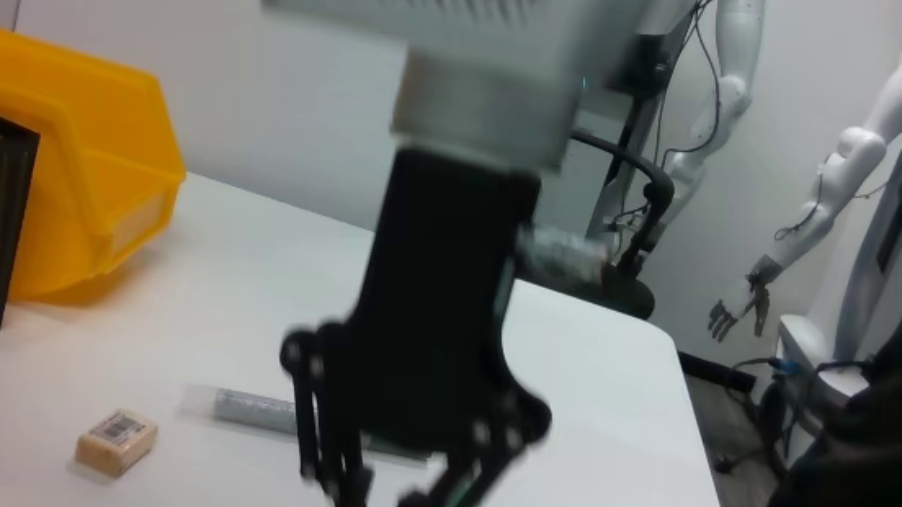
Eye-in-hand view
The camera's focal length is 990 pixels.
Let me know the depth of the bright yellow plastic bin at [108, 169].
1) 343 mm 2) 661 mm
2

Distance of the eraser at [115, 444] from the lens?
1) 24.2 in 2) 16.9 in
2

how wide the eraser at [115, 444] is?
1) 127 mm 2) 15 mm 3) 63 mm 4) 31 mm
4

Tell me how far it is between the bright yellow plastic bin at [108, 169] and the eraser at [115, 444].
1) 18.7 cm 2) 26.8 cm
2

